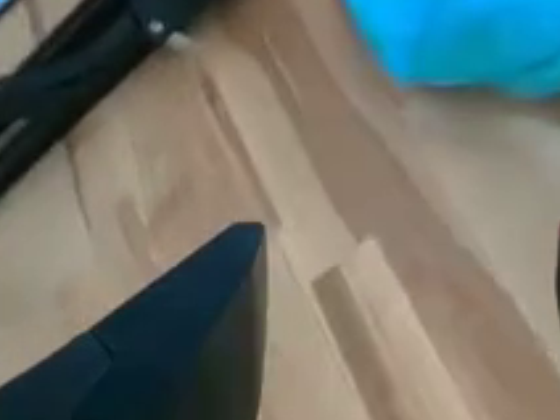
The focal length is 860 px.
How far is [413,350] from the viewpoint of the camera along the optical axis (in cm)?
40.7

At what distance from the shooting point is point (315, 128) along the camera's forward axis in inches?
18.91

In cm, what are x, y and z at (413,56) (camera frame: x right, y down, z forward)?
(6.7, -7.6, 41.7)

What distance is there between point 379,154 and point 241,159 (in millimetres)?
96

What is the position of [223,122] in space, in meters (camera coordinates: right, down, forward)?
(-0.034, -0.054, 0.528)

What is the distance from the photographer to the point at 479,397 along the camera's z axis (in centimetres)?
38.0

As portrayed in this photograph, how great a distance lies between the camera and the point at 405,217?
0.428 metres

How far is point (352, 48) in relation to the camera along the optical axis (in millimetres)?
479

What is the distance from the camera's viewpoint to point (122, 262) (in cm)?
54.9

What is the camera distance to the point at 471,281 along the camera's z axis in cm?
39.7

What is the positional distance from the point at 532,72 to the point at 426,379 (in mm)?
147

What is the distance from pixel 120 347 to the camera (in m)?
0.074

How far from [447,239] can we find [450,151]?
4.4 centimetres

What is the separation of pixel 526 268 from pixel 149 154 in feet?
0.901

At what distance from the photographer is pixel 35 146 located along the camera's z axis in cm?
63.4

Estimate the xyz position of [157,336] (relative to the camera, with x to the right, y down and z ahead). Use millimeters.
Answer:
(-10, 11, 77)
